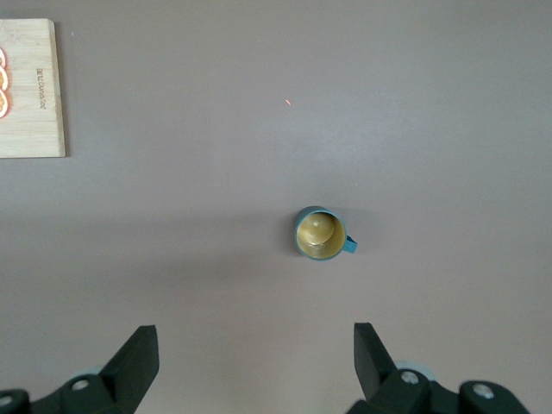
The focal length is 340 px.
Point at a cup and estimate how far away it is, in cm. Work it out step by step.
Position in the image: (321, 232)
Edges: (315, 206), (330, 258)
Size in pixels = √((330 - 315)² + (258 - 206)²) = 54 px
Physical size ≈ 9.2 cm
Depth = focal length · physical size / size in pixels = 340 · 9.2 / 54 = 57.9 cm
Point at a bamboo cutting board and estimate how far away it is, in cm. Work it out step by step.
Position in the image: (31, 122)
Edges: (32, 19), (32, 156)
Size in pixels = 156 - 19 = 137 px
Physical size ≈ 23.7 cm
Depth = focal length · physical size / size in pixels = 340 · 23.7 / 137 = 58.8 cm
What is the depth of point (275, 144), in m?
0.604
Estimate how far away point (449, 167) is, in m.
0.601
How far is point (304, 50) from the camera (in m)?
0.583
